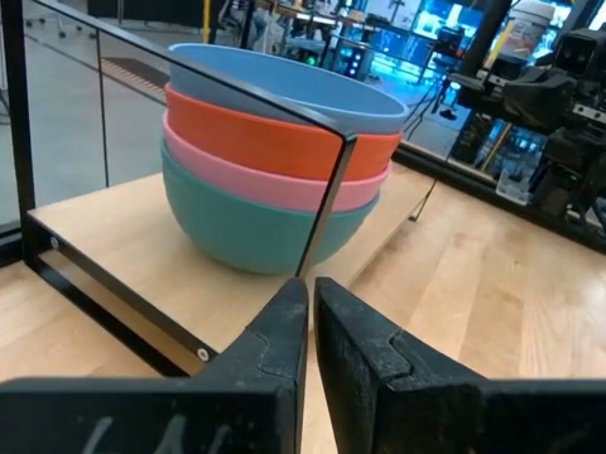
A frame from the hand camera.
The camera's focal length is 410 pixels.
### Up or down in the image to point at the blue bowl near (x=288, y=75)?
Head up to aim at the blue bowl near (x=288, y=75).

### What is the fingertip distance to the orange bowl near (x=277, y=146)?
About 0.108 m from the orange bowl near (x=277, y=146).

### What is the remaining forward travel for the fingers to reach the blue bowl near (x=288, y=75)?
About 0.240 m, forward only.

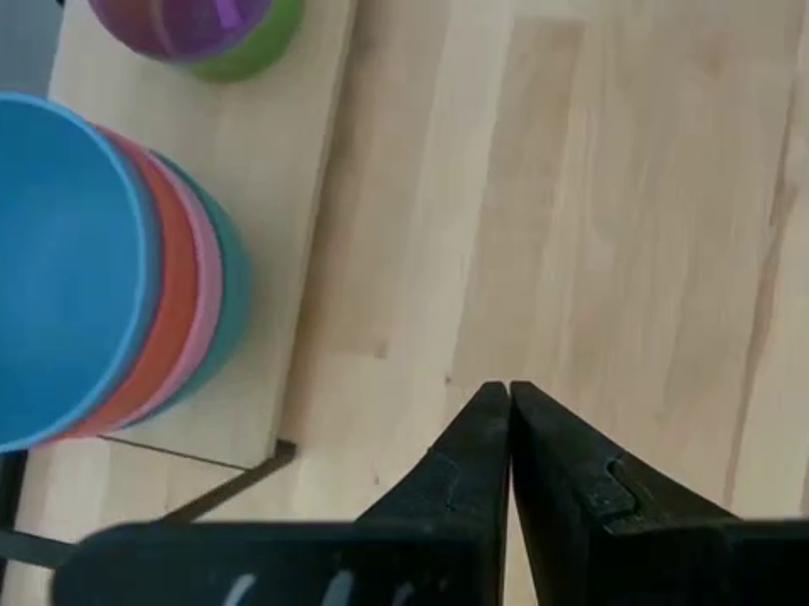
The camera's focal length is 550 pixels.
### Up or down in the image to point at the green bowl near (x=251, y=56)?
Head up to aim at the green bowl near (x=251, y=56).

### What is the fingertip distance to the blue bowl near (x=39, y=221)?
About 0.291 m from the blue bowl near (x=39, y=221).

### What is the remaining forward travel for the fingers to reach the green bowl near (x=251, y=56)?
About 0.264 m, forward only.

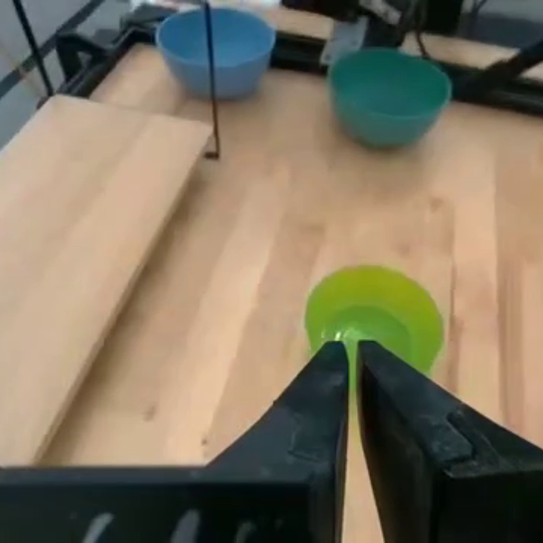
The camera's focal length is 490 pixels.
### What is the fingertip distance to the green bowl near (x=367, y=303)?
About 0.368 m from the green bowl near (x=367, y=303).

